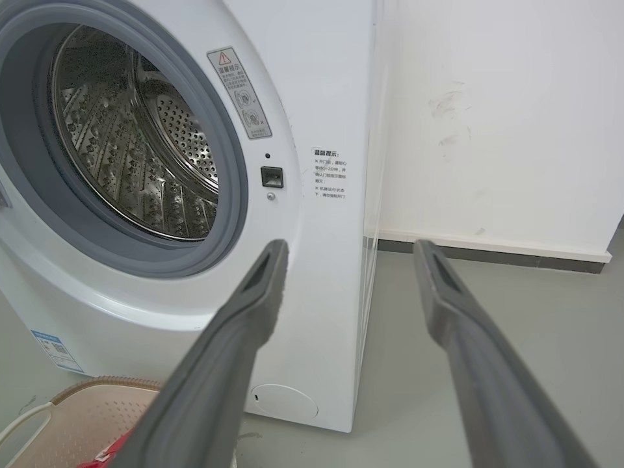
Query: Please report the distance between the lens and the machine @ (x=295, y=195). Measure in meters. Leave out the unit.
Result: 0.336
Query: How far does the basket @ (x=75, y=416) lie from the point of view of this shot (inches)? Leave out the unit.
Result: 20.3
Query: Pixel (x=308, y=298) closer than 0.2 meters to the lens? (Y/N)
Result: N
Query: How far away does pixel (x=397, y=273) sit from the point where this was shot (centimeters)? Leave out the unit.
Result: 93.9
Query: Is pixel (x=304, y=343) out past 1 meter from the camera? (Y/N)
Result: N
